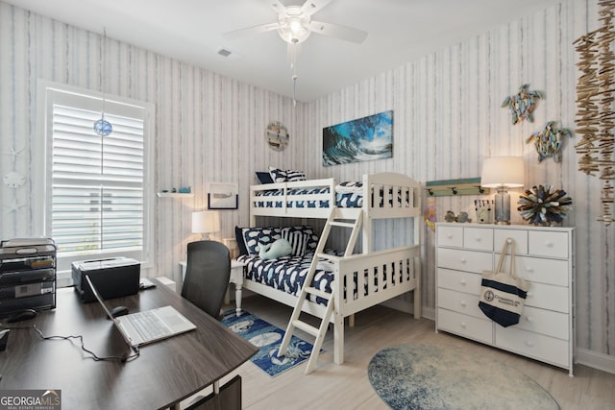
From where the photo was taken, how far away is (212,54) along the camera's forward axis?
300 centimetres

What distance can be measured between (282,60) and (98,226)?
247cm

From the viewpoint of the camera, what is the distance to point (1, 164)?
7.28 feet

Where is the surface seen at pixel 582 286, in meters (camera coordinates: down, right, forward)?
(0.62, 2.09, 2.19)

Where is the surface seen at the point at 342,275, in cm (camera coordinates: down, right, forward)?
(55, 28, 226)

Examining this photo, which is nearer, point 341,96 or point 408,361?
point 408,361

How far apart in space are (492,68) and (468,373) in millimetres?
2564

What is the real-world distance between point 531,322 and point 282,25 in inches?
112

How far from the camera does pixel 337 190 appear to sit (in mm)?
2793

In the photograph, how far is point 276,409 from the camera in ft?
5.53

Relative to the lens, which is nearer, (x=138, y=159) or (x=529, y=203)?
(x=529, y=203)

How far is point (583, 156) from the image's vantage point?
1.96 metres

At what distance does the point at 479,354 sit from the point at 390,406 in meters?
1.05

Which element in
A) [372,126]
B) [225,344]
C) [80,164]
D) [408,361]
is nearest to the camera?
[225,344]

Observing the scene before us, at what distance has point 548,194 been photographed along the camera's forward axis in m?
2.14

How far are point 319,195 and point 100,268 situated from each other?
6.28ft

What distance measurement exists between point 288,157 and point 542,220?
3.02 metres

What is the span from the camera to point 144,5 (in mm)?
2256

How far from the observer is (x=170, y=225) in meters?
3.09

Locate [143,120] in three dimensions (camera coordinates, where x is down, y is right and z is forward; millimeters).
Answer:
(-855, -1657, 2908)

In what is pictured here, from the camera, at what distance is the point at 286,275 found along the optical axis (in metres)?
2.70

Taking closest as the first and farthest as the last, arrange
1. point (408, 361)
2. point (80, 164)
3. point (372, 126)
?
point (408, 361)
point (80, 164)
point (372, 126)

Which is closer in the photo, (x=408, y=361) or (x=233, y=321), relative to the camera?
(x=408, y=361)
